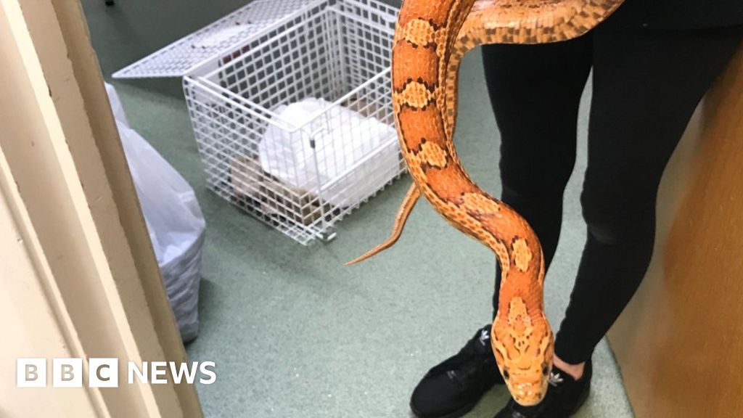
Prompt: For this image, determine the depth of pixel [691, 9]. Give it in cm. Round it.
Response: 151 centimetres

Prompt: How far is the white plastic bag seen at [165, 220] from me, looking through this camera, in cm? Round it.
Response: 226 centimetres

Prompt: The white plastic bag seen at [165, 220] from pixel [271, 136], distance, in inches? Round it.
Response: 15 inches

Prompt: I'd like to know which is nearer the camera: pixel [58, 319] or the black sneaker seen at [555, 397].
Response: Pixel [58, 319]

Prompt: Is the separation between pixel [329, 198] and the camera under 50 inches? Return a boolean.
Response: False

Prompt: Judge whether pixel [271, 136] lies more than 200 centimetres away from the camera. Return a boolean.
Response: True

